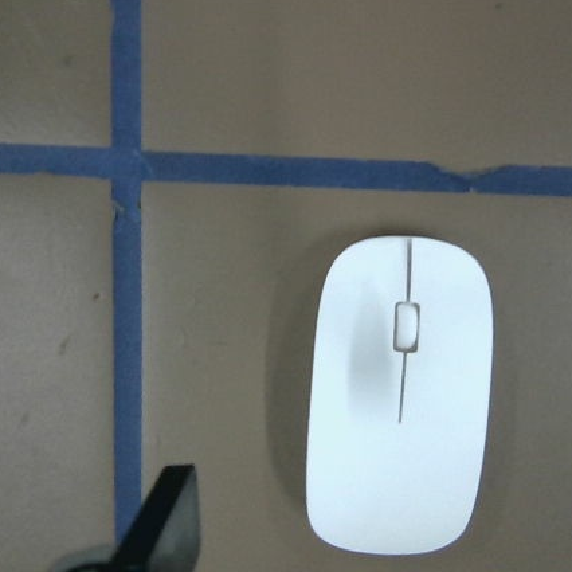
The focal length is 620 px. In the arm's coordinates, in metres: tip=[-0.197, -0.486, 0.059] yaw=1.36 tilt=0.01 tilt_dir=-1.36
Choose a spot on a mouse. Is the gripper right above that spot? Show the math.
Mouse: pixel (399, 390)
Spot straight below the gripper: (376, 421)
Offset right in the picture ≈ 0.008 m
Offset up in the picture ≈ 0.011 m
Picture right, in the arm's axes = (cos(yaw), sin(yaw)) = (cos(1.36), sin(1.36)) = (0.209, 0.978)
Picture up, in the arm's axes = (-sin(yaw), cos(yaw)) = (-0.978, 0.209)
Move = offset right * picture right + offset up * picture up = 0.008 * (0.209, 0.978) + 0.011 * (-0.978, 0.209) = (-0.009, 0.010) m
Goal = tip + move = (-0.197, -0.486) + (-0.009, 0.010) = (-0.206, -0.476) m
Length of the move = sqrt((-0.009)^2 + 0.010^2) = 0.013 m
Lined up (within 0.02 m)? 0.013 < 0.02, so yes
